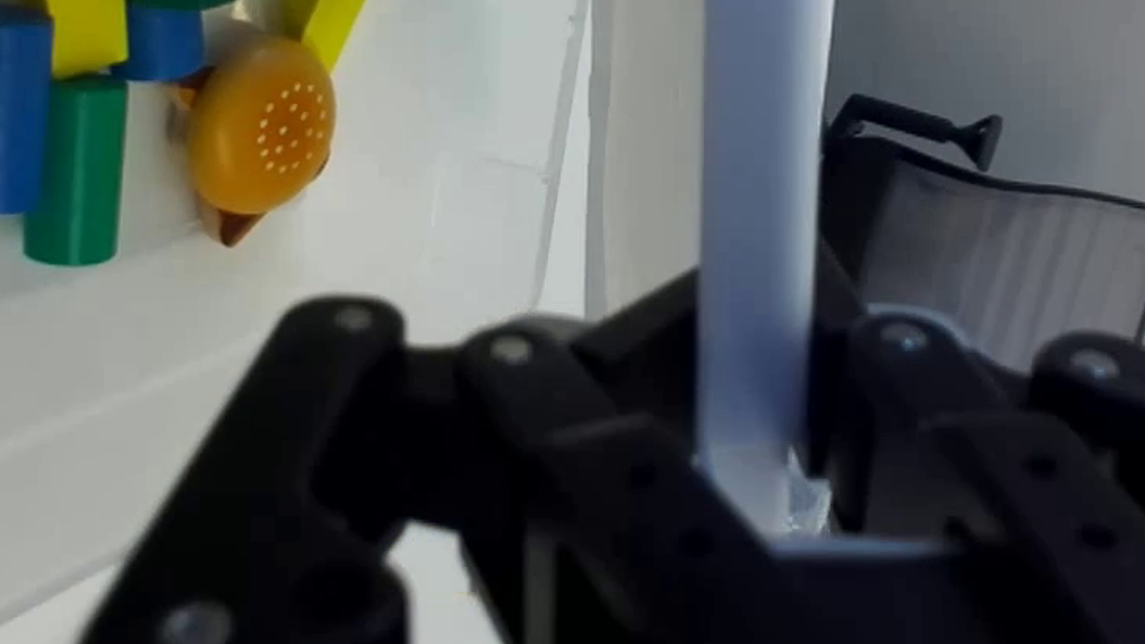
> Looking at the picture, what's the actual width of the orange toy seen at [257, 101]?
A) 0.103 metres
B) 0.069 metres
B
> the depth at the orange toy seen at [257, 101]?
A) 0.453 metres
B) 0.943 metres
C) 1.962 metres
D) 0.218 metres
A
